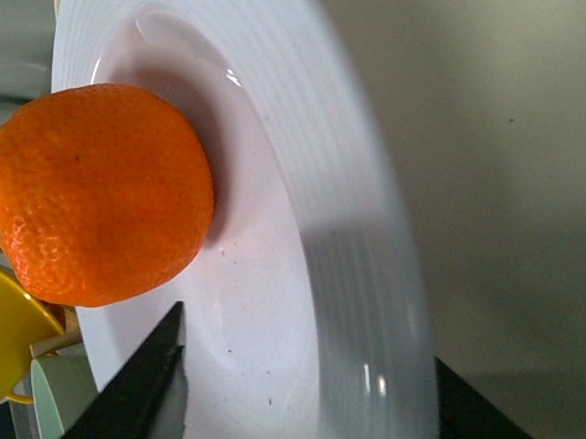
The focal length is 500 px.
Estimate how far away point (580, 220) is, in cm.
7.4
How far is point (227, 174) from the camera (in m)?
0.160
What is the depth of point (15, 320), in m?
0.335
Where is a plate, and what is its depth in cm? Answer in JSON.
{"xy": [187, 5], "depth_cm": 11.3}
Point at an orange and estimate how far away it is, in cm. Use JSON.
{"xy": [96, 181], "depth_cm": 13.3}
